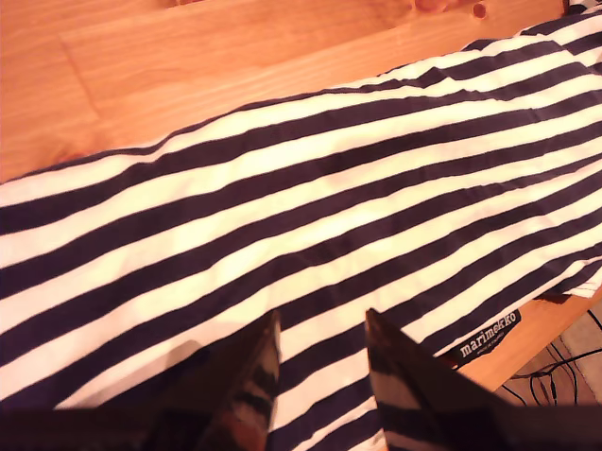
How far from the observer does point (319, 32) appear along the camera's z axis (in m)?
0.266

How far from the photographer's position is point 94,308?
0.185 meters

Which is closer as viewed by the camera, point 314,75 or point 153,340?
point 153,340

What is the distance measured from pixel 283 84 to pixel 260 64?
0.017 meters

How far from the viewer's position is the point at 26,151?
19.8 cm

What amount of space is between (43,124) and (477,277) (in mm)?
241

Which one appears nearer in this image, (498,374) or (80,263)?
(80,263)

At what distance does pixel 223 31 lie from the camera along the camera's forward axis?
244 mm

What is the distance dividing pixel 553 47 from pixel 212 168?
0.259 m

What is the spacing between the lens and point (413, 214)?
0.246 meters

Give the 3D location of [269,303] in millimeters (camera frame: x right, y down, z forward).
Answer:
(-15, 38, 208)

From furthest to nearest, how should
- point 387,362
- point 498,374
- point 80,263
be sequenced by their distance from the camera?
point 498,374 > point 80,263 > point 387,362

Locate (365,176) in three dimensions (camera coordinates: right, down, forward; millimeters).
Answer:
(37, -28, 242)

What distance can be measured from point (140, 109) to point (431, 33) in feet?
0.659

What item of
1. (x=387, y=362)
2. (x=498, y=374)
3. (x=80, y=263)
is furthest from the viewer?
(x=498, y=374)

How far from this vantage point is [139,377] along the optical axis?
18.4 cm

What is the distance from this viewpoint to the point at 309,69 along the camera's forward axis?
25.7cm

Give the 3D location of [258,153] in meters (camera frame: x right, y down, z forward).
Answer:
(-0.022, -0.037, 0.223)

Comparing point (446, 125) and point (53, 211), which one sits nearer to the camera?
point (53, 211)

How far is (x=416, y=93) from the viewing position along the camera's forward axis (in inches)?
10.38

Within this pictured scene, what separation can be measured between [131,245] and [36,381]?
65 mm

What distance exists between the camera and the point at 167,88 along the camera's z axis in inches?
8.90

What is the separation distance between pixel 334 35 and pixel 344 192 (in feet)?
0.345
